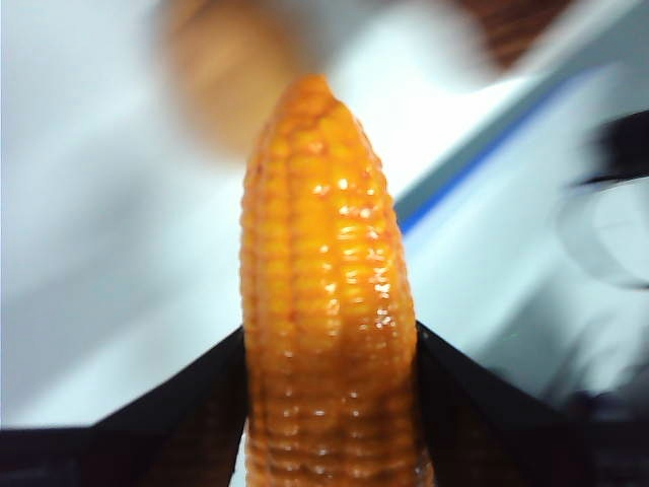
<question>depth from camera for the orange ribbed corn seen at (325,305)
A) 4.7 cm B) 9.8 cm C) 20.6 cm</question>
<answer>B)</answer>
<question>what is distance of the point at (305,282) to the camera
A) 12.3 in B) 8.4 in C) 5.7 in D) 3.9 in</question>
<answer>D)</answer>
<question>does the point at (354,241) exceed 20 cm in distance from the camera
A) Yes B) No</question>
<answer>B)</answer>
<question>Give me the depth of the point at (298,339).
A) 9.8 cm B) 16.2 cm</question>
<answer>A)</answer>
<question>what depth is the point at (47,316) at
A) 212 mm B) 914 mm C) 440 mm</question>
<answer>A)</answer>
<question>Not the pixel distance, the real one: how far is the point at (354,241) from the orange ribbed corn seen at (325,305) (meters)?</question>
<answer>0.015 m.</answer>
